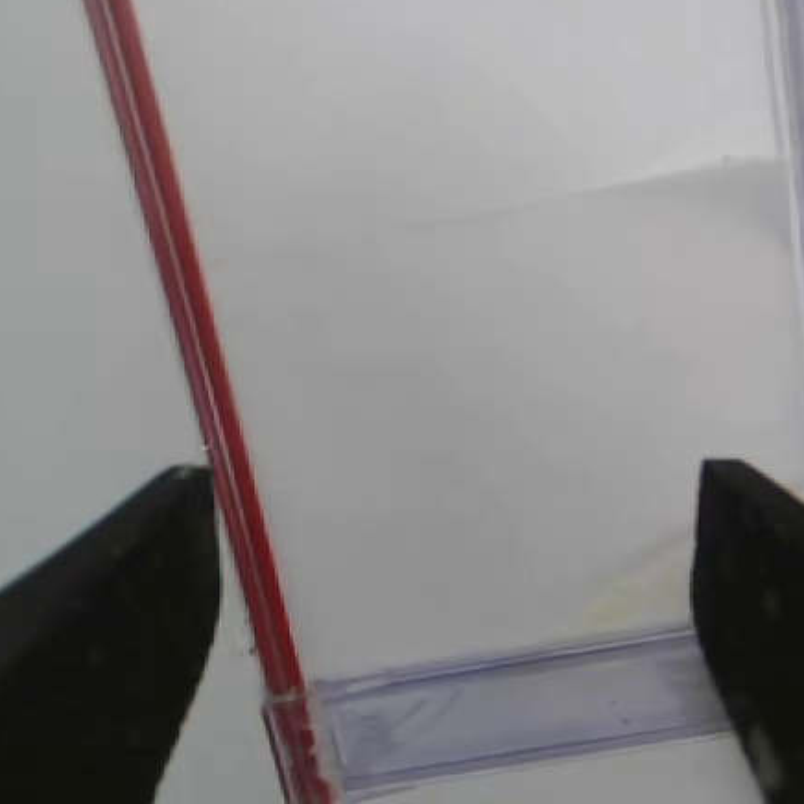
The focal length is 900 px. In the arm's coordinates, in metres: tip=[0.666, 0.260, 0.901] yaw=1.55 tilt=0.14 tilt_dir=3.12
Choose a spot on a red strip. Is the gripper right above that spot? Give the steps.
Red strip: pixel (181, 325)
Spot straight below the gripper: (451, 318)
Gap right in the image ≈ -0.072 m
Gap up in the image ≈ -0.001 m
Image right, in the arm's axes = (cos(yaw), sin(yaw)) = (cos(1.55), sin(1.55)) = (0.021, 1.000)
Image up, in the arm's axes = (-sin(yaw), cos(yaw)) = (-1.000, 0.021)
Move = gap right × image right + gap up × image up = -0.072 × (0.021, 1.000) + (-0.001) × (-1.000, 0.021) = (-0.001, -0.072) m
Target = tip + move = (0.666, 0.260) + (-0.001, -0.072) = (0.665, 0.188) m
Length of the move = √((-0.001)² + (-0.072)²) = 0.072 m
Lined up (within 0.02 m)? 0.072 ≥ 0.02, so no
